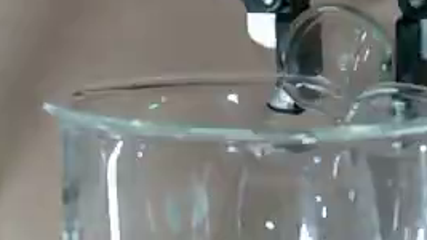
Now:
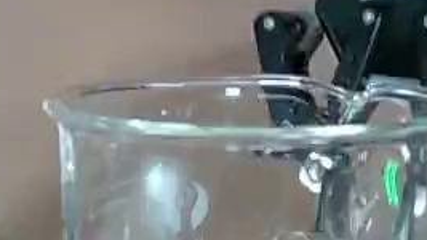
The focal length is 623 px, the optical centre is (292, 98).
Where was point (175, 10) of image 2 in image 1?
out of view
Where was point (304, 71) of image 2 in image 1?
out of view
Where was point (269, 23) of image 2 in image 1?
out of view
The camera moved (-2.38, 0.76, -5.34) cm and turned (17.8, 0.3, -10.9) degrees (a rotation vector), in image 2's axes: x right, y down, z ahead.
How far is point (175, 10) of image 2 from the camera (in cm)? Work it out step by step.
In image 1: out of view, so can't triangulate
Estimated depth ≈ 52.0 cm
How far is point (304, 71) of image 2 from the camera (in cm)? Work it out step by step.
In image 1: out of view, so can't triangulate
Estimated depth ≈ 28.7 cm
